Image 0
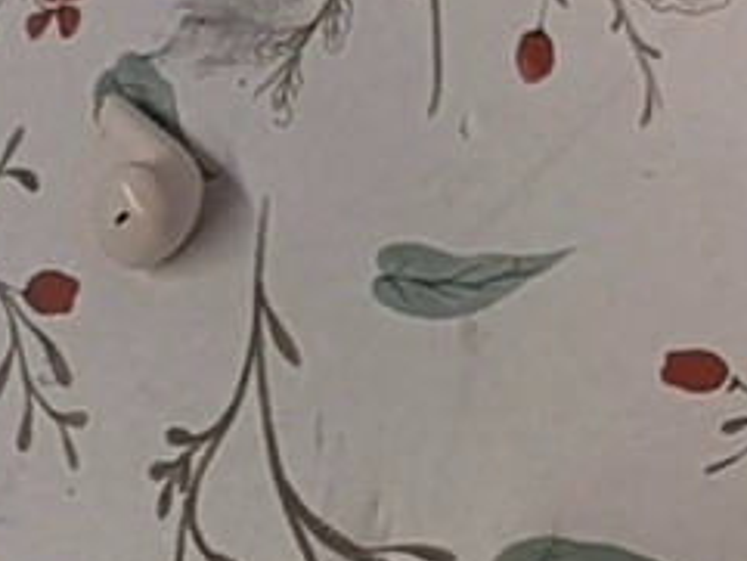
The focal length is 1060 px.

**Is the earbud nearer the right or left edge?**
left

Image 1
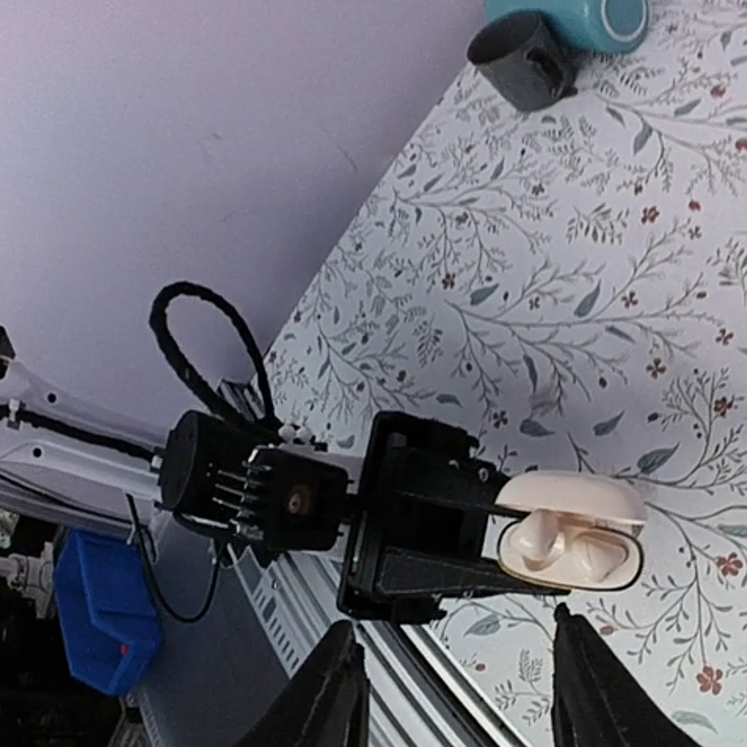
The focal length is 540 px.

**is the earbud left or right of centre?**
right

